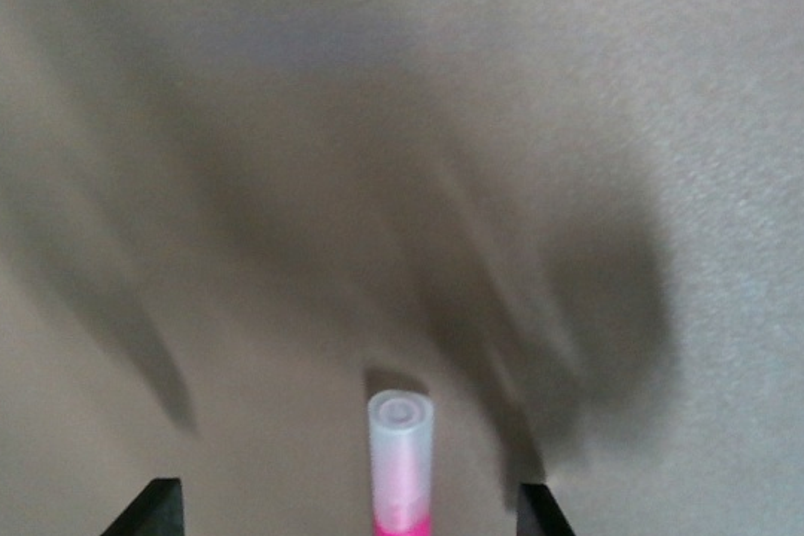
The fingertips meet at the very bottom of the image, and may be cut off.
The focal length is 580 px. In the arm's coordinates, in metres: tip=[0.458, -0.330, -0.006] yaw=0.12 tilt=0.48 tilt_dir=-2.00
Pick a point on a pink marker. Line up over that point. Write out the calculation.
Pink marker: pixel (401, 414)
Going straight down, the gripper lands at: (355, 507)
Offset right in the image ≈ 0.016 m
Offset up in the image ≈ 0.043 m
Image right, in the arm's axes = (cos(yaw), sin(yaw)) = (cos(0.12), sin(0.12)) = (0.993, 0.120)
Image up, in the arm's axes = (-sin(yaw), cos(yaw)) = (-0.120, 0.993)
Move = offset right × image right + offset up × image up = 0.016 × (0.993, 0.120) + 0.043 × (-0.120, 0.993) = (0.011, 0.045) m
New position = tip + move = (0.458, -0.330) + (0.011, 0.045) = (0.469, -0.285) m
Distance to move = √(0.011² + 0.045²) = 0.046 m
Lined up before moving (within 0.02 m)? 0.046 ≥ 0.02, so no
